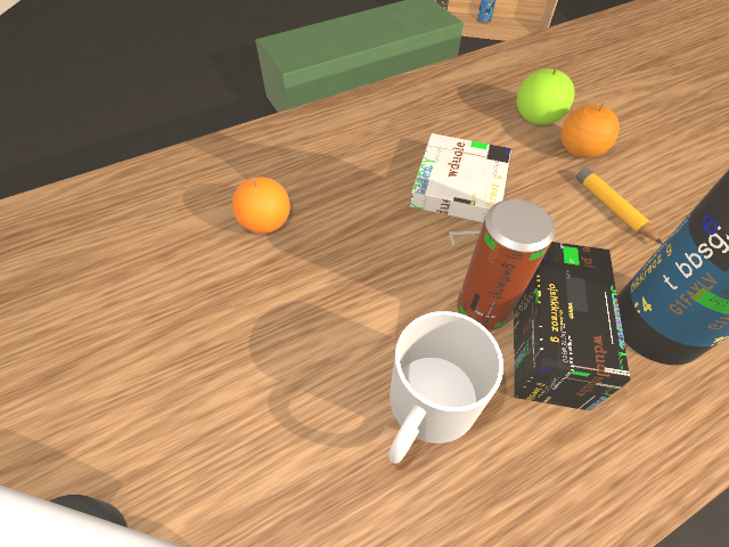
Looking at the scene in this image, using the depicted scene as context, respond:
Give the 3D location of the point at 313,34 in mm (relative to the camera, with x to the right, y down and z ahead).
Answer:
(-186, -876, 1643)

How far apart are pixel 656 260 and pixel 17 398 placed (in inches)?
22.47

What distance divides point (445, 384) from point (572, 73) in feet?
1.828

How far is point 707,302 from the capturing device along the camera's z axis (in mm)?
343

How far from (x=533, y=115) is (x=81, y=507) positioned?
2.057 ft

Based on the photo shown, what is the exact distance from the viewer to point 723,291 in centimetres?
32.8

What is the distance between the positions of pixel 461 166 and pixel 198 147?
34.1 cm

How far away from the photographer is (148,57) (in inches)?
78.07

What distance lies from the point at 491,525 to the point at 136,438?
298 mm

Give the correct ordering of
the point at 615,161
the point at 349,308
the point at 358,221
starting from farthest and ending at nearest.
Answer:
the point at 615,161
the point at 358,221
the point at 349,308

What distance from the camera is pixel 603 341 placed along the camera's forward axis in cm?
35.0

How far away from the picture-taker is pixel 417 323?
348 mm

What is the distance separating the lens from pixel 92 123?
5.642ft

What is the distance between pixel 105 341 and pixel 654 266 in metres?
0.504

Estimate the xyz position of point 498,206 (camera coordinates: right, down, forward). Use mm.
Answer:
(105, -52, 350)

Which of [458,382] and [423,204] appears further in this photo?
[423,204]

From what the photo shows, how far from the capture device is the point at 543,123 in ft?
1.964

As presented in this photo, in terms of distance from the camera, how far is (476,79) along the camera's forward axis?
2.233 feet

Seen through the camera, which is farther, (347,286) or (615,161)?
(615,161)

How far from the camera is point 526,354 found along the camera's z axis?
0.381m

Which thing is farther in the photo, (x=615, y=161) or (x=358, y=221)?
(x=615, y=161)

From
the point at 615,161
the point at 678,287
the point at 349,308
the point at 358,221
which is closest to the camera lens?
the point at 678,287

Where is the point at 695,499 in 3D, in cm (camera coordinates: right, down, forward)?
(26.2, 17.9, 35.4)
